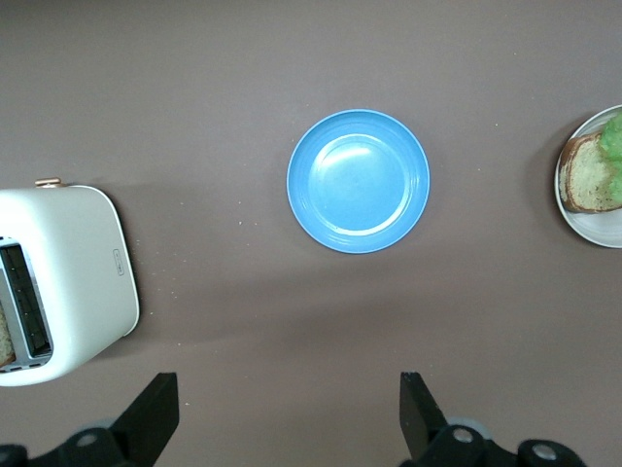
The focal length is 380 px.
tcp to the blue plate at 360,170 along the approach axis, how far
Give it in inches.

About 15.1 inches

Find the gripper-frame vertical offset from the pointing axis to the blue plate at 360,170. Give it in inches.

4.9 inches up

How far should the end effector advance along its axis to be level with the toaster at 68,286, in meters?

About 0.254 meters

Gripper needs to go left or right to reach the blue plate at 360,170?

Right

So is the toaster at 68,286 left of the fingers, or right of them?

Left

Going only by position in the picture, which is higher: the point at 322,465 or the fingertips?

The fingertips

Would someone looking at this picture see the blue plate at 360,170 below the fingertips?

No

